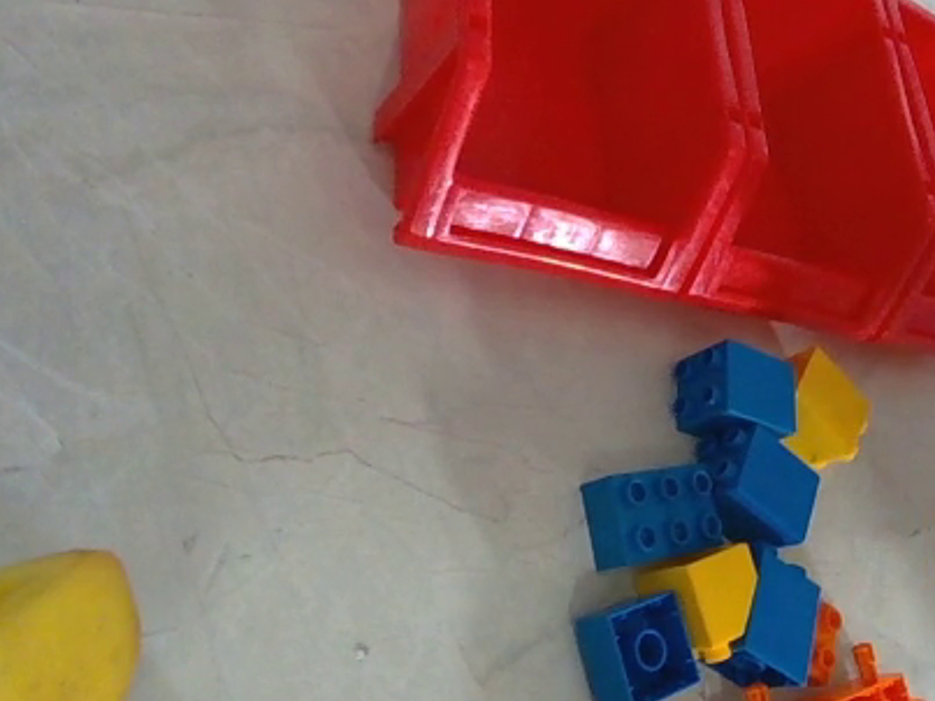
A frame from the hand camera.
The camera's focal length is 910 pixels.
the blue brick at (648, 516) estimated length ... 51mm
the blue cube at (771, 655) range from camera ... 325mm
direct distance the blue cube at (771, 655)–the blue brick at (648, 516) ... 66mm
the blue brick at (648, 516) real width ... 32mm
